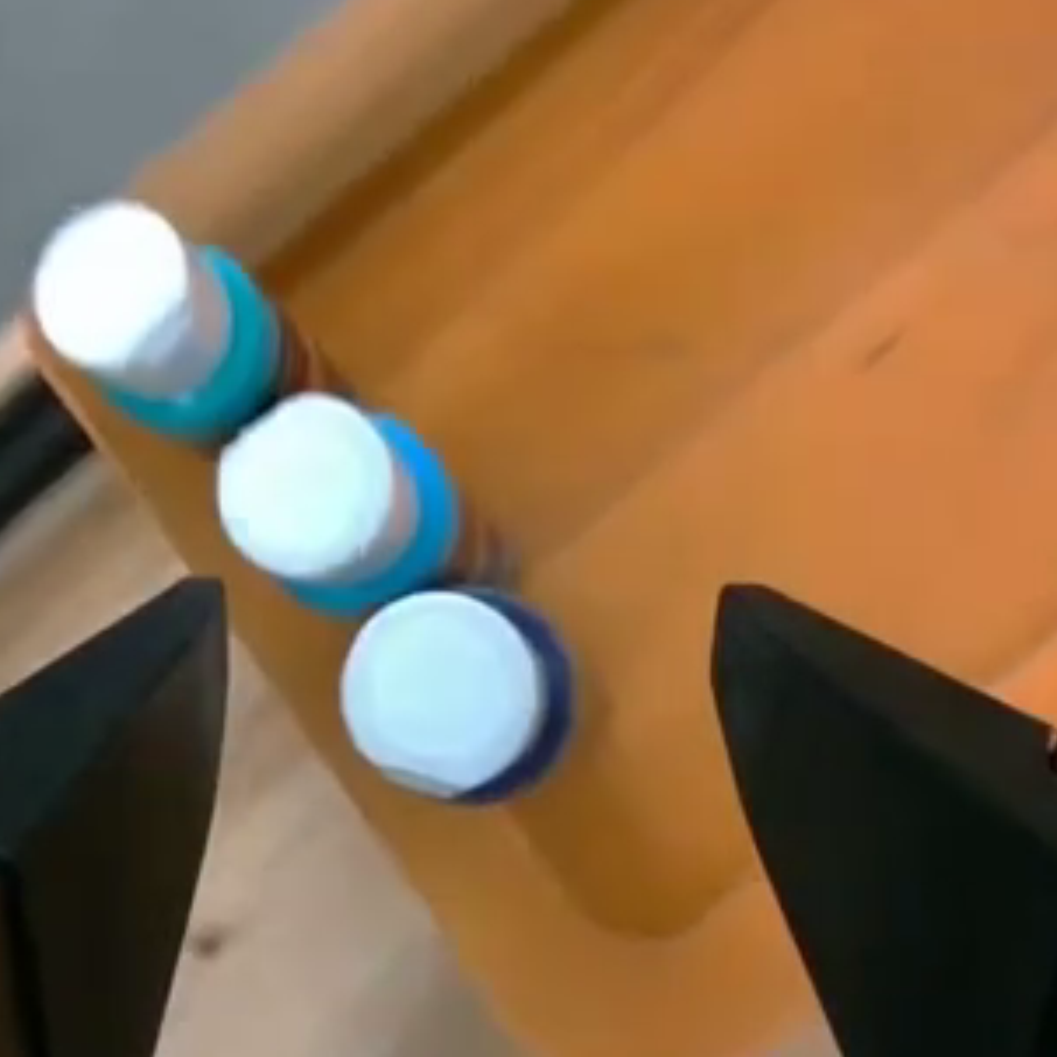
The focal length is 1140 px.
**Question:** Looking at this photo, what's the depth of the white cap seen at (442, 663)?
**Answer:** It's 151 mm away.

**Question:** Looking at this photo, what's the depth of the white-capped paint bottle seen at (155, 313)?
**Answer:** It's 175 mm away.

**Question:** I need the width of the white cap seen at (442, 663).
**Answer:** About 26 mm across.

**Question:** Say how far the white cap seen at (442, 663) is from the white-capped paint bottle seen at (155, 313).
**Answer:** Around 70 mm.

